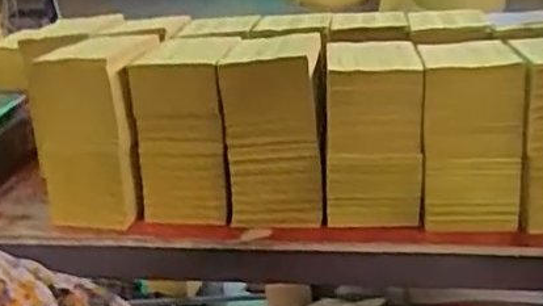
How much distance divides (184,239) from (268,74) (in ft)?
0.776

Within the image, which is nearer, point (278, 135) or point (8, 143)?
point (278, 135)

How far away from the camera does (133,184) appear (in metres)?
0.981

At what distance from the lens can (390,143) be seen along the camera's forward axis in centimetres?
91.1

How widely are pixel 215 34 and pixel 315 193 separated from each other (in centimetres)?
28.1

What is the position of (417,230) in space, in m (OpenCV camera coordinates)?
(0.184, 0.098, 0.930)

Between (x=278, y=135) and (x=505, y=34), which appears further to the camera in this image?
(x=505, y=34)

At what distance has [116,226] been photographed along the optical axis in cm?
97.8

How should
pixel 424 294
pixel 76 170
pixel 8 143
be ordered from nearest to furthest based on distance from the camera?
pixel 76 170, pixel 8 143, pixel 424 294

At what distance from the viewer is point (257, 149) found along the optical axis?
93.3 centimetres

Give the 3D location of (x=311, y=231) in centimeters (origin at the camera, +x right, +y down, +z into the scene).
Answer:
(5.1, 10.0, 94.4)

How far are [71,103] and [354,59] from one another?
0.371m

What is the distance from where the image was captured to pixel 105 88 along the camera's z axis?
3.010 ft

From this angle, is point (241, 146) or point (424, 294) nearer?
point (241, 146)

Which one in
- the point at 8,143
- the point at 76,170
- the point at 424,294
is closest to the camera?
the point at 76,170

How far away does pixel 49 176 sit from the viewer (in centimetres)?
102.8

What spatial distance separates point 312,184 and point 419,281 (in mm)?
182

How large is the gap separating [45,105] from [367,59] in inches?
17.32

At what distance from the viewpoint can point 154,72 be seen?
93.1 centimetres

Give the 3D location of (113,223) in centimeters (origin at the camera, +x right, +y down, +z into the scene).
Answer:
(-20.7, 9.3, 97.3)

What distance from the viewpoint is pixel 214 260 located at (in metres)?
0.955

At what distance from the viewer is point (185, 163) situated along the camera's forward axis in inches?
37.91

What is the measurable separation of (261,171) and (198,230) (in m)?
0.120
